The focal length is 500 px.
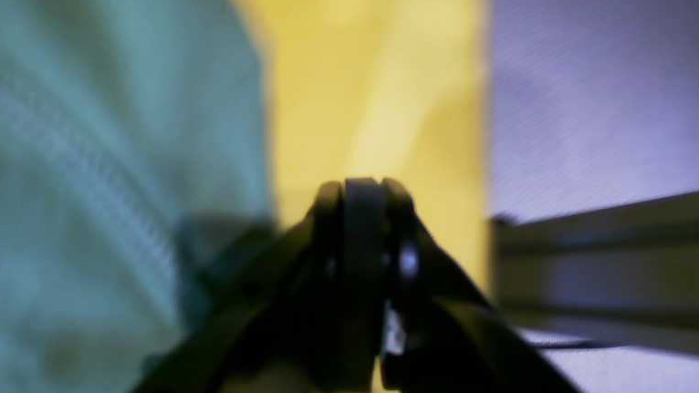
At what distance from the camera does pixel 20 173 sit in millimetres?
124

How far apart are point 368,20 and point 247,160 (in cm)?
6.5

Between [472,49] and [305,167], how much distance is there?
0.259ft

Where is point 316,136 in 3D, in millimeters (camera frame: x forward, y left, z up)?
(158, 10, 18)

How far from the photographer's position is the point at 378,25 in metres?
0.173

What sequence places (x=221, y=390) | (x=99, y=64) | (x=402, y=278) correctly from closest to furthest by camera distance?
(x=221, y=390) < (x=402, y=278) < (x=99, y=64)

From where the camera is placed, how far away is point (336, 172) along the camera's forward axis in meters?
0.157

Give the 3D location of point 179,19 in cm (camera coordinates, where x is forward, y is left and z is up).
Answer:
(14.7, 4.8, 5.0)

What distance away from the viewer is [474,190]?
0.177 m

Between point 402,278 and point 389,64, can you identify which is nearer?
point 402,278

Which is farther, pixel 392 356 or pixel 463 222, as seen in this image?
pixel 463 222

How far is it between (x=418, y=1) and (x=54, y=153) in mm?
125

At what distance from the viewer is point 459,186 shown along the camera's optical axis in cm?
17.5

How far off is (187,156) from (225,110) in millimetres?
18

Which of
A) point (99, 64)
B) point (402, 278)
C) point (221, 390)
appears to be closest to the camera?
point (221, 390)

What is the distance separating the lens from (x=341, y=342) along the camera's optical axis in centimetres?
9.7

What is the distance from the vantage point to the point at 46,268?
0.122m

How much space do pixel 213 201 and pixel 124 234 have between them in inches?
0.98

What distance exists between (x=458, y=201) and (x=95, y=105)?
115mm

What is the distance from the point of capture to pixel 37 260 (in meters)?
0.122

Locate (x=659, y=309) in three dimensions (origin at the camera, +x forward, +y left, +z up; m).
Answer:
(0.190, -0.122, -0.045)

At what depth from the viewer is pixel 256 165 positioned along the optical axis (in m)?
0.149

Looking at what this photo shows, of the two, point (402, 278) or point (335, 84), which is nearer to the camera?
point (402, 278)
